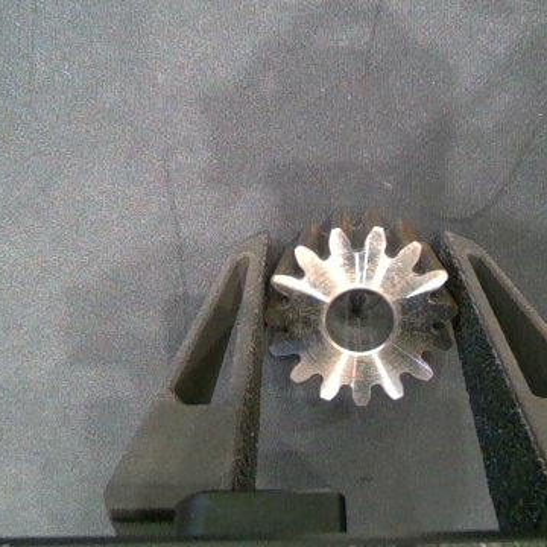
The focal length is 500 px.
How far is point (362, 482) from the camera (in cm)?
14.8
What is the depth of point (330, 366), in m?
0.112
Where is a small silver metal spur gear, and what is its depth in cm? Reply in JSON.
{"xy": [360, 309], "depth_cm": 11.7}
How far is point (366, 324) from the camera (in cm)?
11.6
